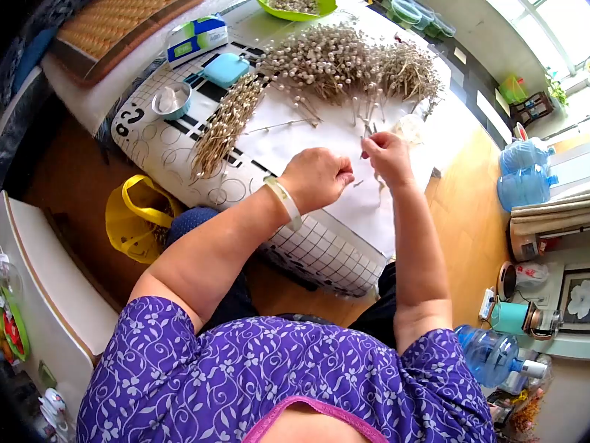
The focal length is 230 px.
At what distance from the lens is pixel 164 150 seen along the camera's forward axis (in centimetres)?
36.1

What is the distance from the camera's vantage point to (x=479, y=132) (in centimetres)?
108.5

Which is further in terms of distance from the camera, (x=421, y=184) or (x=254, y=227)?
(x=421, y=184)

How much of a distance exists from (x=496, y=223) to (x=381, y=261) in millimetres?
1292

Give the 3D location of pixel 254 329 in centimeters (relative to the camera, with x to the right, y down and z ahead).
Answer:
(-4.8, 12.4, 23.8)

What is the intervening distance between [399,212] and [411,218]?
0.086 feet

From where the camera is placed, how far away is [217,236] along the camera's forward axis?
0.237m

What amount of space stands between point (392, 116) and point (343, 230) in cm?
29.9

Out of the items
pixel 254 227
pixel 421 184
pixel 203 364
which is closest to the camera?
pixel 203 364

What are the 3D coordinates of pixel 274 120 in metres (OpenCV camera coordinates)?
(-0.041, -0.192, 0.401)

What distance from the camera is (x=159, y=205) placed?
636 mm

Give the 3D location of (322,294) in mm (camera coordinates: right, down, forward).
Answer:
(101, 268, 802)

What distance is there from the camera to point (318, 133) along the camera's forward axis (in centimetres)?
41.4

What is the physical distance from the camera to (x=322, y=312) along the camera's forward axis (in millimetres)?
802

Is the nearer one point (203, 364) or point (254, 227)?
point (203, 364)

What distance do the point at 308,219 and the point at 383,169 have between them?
0.491ft

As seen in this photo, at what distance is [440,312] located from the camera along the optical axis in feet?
0.833

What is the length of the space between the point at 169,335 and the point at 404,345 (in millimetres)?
295

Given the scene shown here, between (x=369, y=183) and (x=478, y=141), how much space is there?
52.60 inches

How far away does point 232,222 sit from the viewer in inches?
9.79

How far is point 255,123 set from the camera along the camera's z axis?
0.396m

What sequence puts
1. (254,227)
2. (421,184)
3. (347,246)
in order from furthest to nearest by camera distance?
(421,184)
(347,246)
(254,227)
